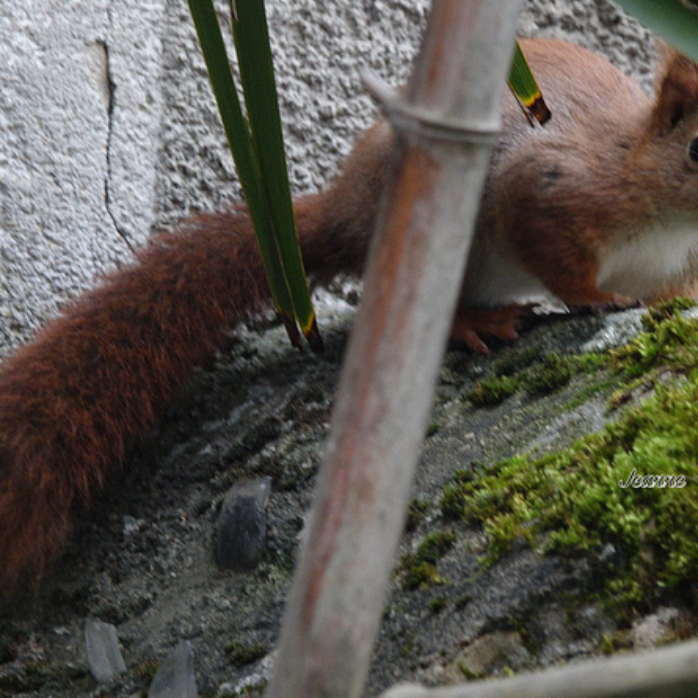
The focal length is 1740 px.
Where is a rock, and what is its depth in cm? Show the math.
Location: (242, 524)
Edges: (232, 568), (253, 479)
Span in pixels = sqrt((253 - 232)**2 + (568 - 479)**2) = 91 px
Real span ~ 3.2 cm
Distance from the camera = focal length * real span / span in pixels = 1740 * 3.2 / 91 = 61.2 cm
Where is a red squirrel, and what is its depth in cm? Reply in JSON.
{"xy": [206, 278], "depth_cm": 68.0}
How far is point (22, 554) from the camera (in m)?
0.605
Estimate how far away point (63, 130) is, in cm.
69.9
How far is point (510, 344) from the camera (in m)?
0.651
